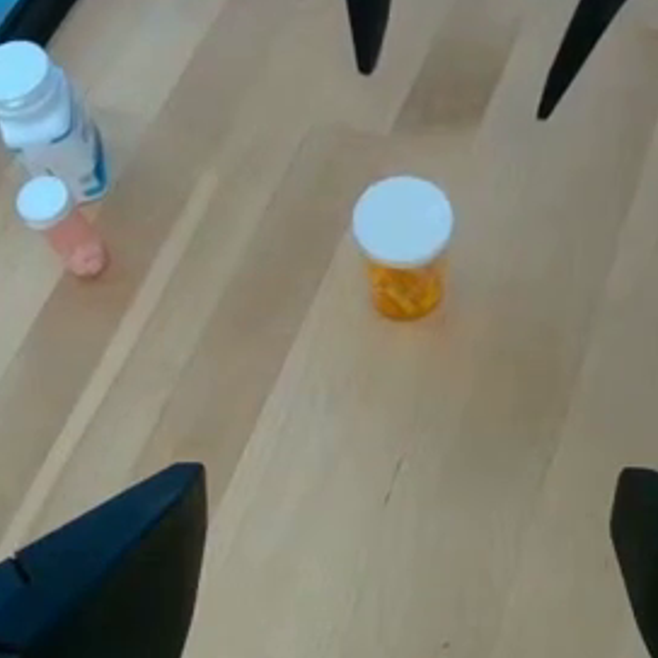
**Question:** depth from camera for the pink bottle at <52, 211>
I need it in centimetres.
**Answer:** 38.1 centimetres

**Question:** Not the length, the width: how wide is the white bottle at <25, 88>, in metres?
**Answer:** 0.043 metres

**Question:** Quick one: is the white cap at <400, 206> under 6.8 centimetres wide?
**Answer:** yes

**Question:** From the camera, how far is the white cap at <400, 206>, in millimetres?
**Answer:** 356 millimetres

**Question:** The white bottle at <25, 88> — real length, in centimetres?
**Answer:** 8.8 centimetres

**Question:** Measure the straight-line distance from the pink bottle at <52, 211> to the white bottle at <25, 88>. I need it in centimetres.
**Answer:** 6.4 centimetres

